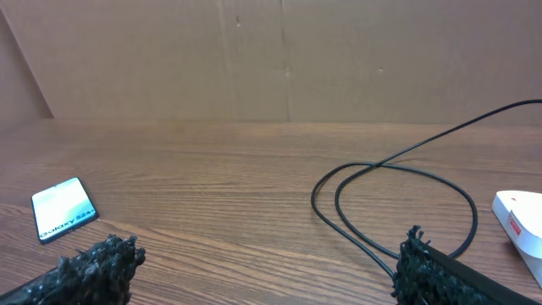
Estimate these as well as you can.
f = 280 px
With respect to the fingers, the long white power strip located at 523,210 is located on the right.
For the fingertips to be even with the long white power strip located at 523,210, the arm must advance 152mm.
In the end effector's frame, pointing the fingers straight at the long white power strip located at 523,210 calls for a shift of 252mm right and 94mm down.
